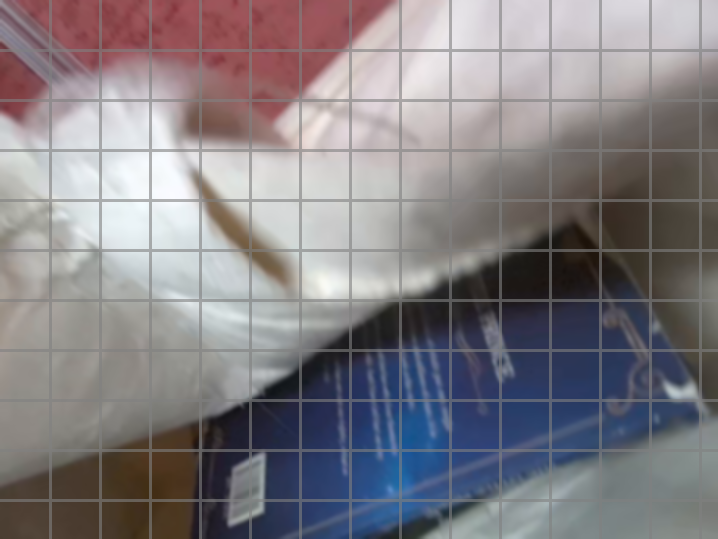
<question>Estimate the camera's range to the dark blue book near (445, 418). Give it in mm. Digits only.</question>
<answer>222</answer>
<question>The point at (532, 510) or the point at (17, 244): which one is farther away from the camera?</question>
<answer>point at (532, 510)</answer>
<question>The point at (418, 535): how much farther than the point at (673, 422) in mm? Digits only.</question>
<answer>78</answer>
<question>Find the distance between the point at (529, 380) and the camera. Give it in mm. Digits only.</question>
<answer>209</answer>
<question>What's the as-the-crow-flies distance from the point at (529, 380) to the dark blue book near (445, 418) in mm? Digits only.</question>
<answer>33</answer>
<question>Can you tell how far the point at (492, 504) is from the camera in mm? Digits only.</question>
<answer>241</answer>
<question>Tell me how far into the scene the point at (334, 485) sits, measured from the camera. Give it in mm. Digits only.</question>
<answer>237</answer>
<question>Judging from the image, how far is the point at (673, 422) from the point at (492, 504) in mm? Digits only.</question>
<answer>90</answer>
